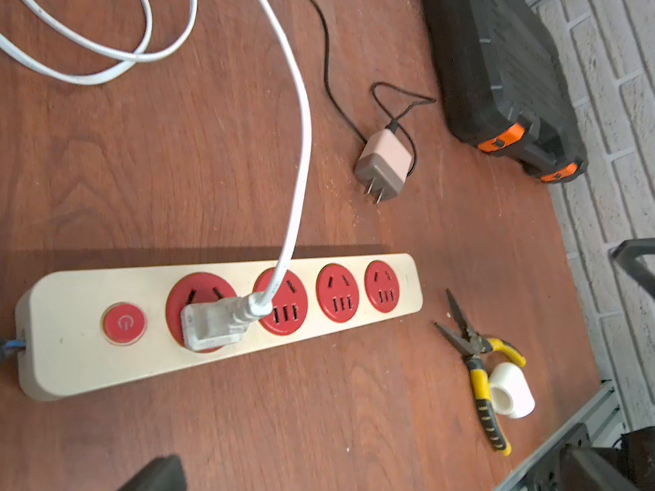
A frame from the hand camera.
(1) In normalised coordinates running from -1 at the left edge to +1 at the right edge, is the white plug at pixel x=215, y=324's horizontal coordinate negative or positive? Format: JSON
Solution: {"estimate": "negative"}
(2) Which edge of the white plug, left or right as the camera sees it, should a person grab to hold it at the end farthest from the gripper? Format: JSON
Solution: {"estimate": "left"}
